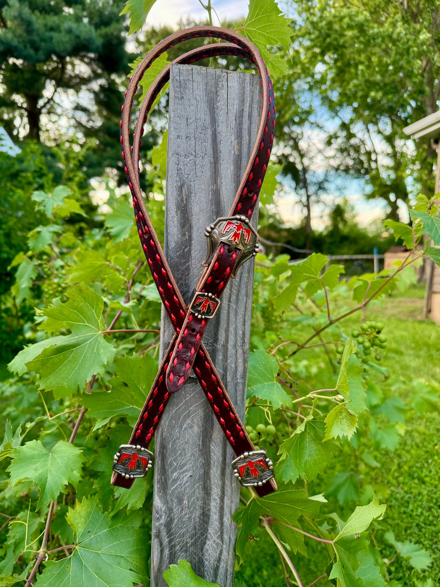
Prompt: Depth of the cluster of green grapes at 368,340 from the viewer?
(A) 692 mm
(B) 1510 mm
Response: (A) 692 mm

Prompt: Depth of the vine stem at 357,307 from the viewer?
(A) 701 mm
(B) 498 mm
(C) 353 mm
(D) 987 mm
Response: (A) 701 mm

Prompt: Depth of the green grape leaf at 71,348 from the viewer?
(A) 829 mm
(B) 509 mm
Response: (B) 509 mm

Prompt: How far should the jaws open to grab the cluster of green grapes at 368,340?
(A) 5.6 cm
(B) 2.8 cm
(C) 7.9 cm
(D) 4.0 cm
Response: (A) 5.6 cm

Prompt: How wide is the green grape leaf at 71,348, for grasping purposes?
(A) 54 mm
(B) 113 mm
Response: (B) 113 mm

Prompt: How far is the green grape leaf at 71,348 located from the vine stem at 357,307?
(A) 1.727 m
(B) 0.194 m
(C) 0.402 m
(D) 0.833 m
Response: (C) 0.402 m

